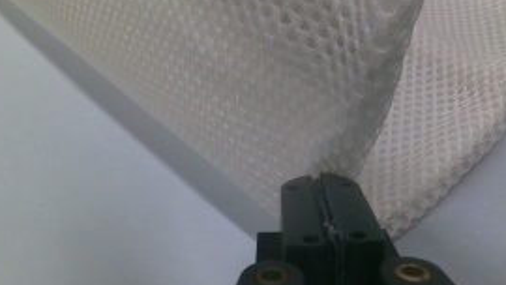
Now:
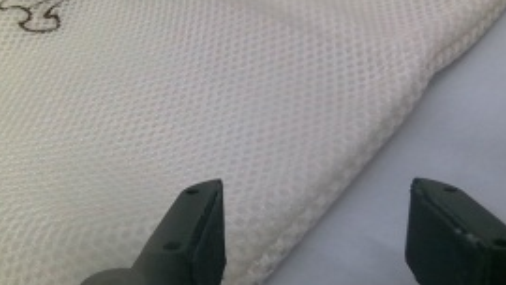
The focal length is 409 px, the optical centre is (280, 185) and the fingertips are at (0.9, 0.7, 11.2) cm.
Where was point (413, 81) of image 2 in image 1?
[505, 109]
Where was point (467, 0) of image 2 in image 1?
out of view
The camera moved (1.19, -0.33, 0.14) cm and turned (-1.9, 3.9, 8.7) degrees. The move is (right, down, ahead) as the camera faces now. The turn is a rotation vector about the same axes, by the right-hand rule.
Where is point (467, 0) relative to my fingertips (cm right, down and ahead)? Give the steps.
Match in image 1: out of view, so can't triangulate
Depth ≈ 18.1 cm
Right of the camera = (x - centre x) * depth / focal length = (467 - 280) * 18.1 / 409 = 8.3 cm
Down from the camera = (y - centre y) * depth / focal length = (0 - 185) * 18.1 / 409 = -8.2 cm
Offset = (right, down, depth) - fingertips = (8.3, -8.2, 18.1) - (0.9, 0.7, 11.2) = (7.4, -8.9, 6.9) cm
Between the fingers? no
